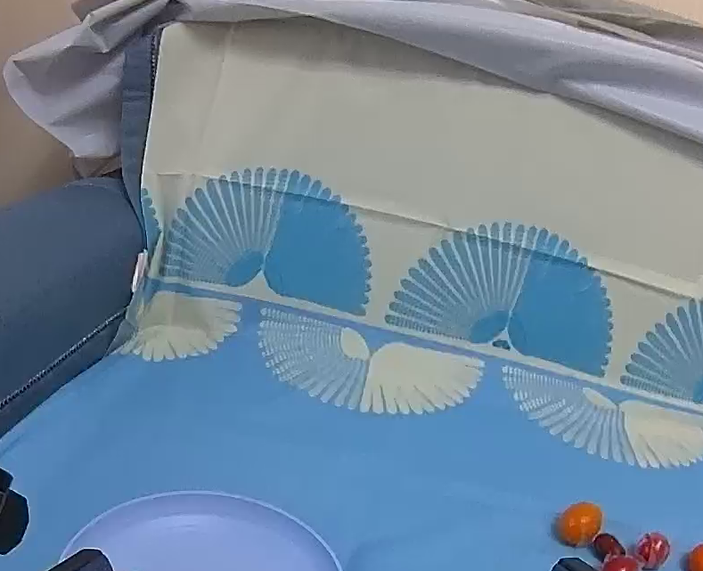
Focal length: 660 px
- camera-to-point (214, 548) distance (centimetres): 46
- camera range to point (611, 69) (centimetres): 73
- point (649, 558) depth from viewpoint (centimetres): 49
- point (504, 373) camera depth (centimetres): 78
- point (327, 224) camera distance (centimetres): 82
- point (611, 69) → point (327, 224) length (centimetres): 40
- point (649, 558)–point (216, 168) distance (centimetres): 66
- line length point (472, 369) to point (504, 373) (centimetres): 4
